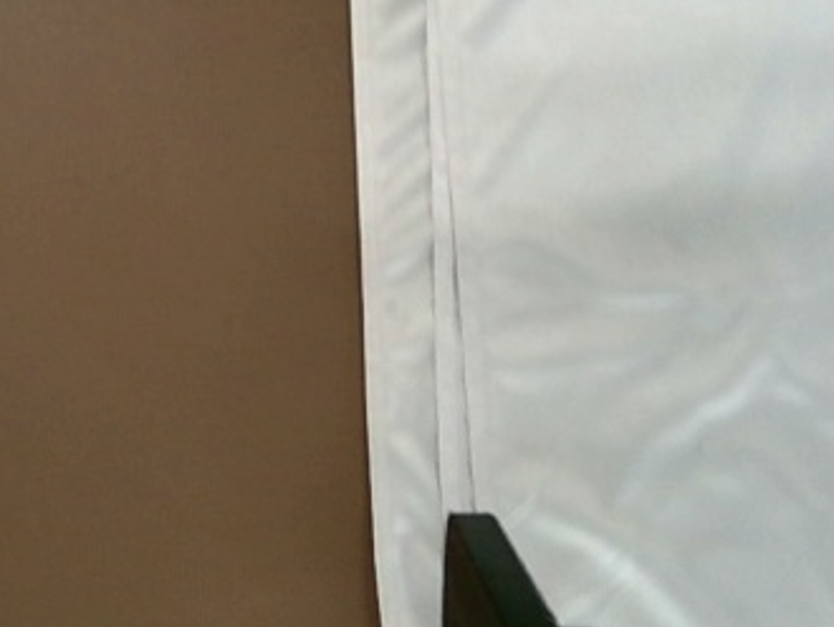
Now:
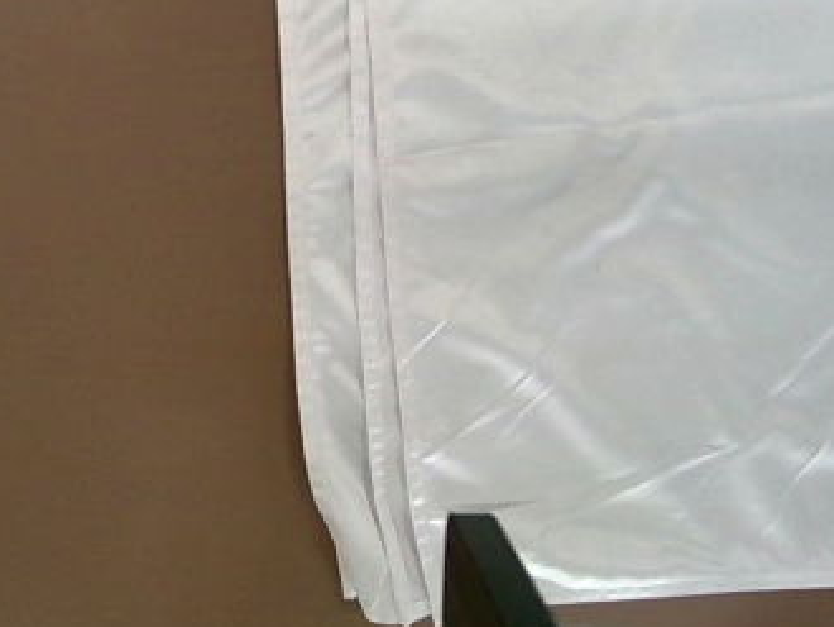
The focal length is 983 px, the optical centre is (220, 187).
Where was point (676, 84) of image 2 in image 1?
[781, 257]
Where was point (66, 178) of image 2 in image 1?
[139, 345]
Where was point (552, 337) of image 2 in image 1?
[650, 520]
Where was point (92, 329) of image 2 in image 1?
[162, 500]
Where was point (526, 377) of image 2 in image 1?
[623, 562]
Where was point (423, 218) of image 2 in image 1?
[510, 393]
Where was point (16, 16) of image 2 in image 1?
[91, 183]
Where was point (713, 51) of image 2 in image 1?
[822, 223]
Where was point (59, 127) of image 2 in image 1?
[132, 294]
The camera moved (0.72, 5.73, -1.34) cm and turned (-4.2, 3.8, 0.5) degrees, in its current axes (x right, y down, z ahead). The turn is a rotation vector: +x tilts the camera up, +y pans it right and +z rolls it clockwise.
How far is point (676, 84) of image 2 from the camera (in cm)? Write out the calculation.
Same point in image 1: (781, 257)
Lens distortion: small
With the camera's turn undone = (781, 257) rotated by (4.2, -3.8, -0.5) degrees = (697, 179)
Disparity in y = 179 - 84 = 95 px
Pixels from centre = 179 - 187 = -8 px
Depth = (focal length * move down - pixels from centre * move ahead) / disparity = (983 * 5.73 - (-8) * (-1.34)) / 95 = (5632.59 - 10.72) / 95 = 5621.87 / 95 = 59.2 cm
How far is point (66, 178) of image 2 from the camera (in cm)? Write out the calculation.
Same point in image 1: (139, 345)
Lens distortion: small
With the camera's turn undone = (139, 345) rotated by (4.2, -3.8, -0.5) degrees = (75, 274)
Disparity in y = 274 - 178 = 96 px
Pixels from centre = 274 - 187 = 87 px
Depth = (focal length * move down - pixels from centre * move ahead) / disparity = (983 * 5.73 - 87 * (-1.34)) / 96 = (5632.59 - (-116.58)) / 96 = 5749.17 / 96 = 59.9 cm
